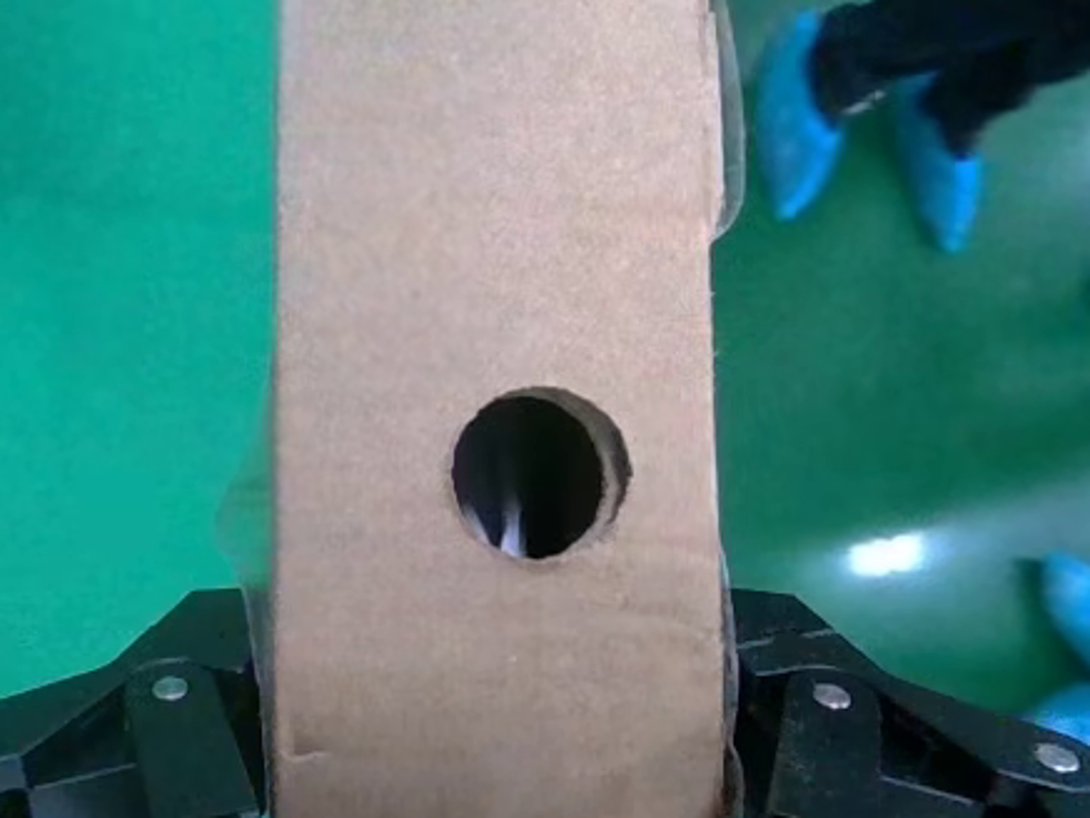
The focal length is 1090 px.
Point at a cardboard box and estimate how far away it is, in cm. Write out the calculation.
Position in the image: (500, 160)
Endpoints: (272, 476), (713, 473)
Size in the image = √((713 − 272)² + (476 − 473)²) = 441 px
True size ≈ 4.8 cm
Distance from the camera = focal length × true size / size in the image = 1090 × 4.8 / 441 = 11.9 cm
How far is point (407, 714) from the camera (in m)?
0.115
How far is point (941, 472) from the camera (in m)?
0.946
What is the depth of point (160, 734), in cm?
10.8
